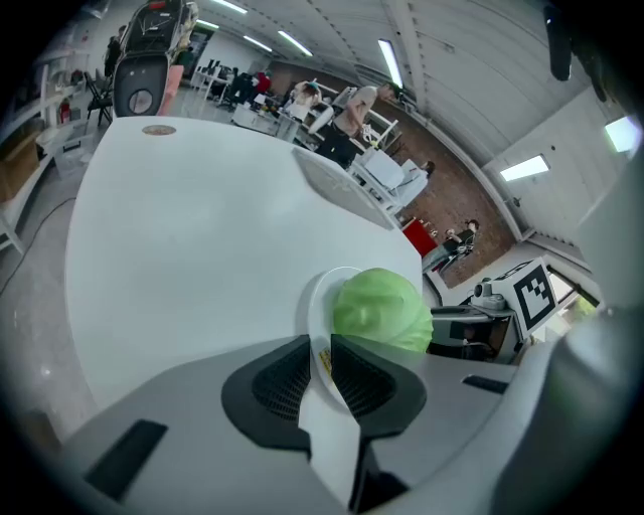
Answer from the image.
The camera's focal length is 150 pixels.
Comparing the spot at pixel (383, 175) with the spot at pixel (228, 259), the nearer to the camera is the spot at pixel (228, 259).
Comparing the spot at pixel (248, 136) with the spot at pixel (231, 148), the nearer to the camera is the spot at pixel (231, 148).
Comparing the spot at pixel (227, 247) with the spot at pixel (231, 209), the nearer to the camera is the spot at pixel (227, 247).
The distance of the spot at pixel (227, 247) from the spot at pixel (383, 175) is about 171.6 cm.
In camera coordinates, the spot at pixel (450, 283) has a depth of 327.2 cm.
